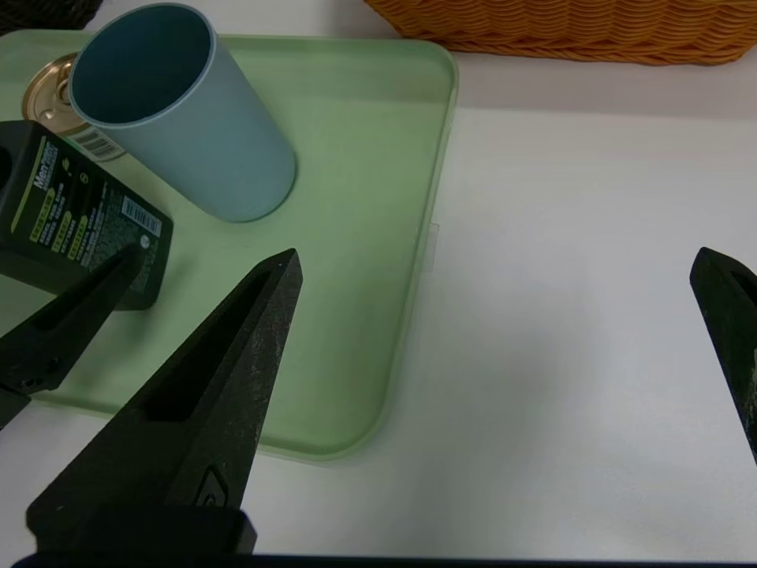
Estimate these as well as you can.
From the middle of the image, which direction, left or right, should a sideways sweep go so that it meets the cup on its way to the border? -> left
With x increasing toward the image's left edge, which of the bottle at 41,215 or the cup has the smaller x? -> the cup
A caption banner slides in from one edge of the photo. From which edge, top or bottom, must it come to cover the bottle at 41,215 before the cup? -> bottom
